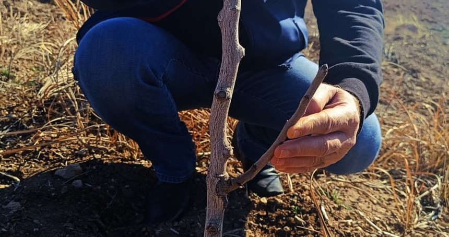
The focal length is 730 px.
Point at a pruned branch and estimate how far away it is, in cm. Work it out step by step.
Position in the image: (282, 134)
Edges: (229, 191), (327, 65)
Size in the image = √((327 − 229)² + (191 − 65)²) = 160 px
True size ≈ 18.7 cm
Distance from the camera = focal length × true size ÷ size in the image = 730 × 18.7 ÷ 160 = 85.3 cm
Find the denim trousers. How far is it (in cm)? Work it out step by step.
Position in the image: (188, 82)
Edges: (75, 65), (380, 144)
Size in the image = √((380 − 75)² + (144 − 65)²) = 315 px
True size ≈ 51.8 cm
Distance from the camera = focal length × true size ÷ size in the image = 730 × 51.8 ÷ 315 = 120.0 cm
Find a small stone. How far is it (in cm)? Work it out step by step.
Position in the image: (69, 171)
Edges: (55, 174), (82, 168)
Size in the image = √((82 − 55)² + (174 − 168)²) = 28 px
True size ≈ 4.9 cm
Distance from the camera = focal length × true size ÷ size in the image = 730 × 4.9 ÷ 28 = 127.8 cm
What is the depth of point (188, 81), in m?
1.209
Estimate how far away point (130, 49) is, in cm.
115.4
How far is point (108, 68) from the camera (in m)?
1.151
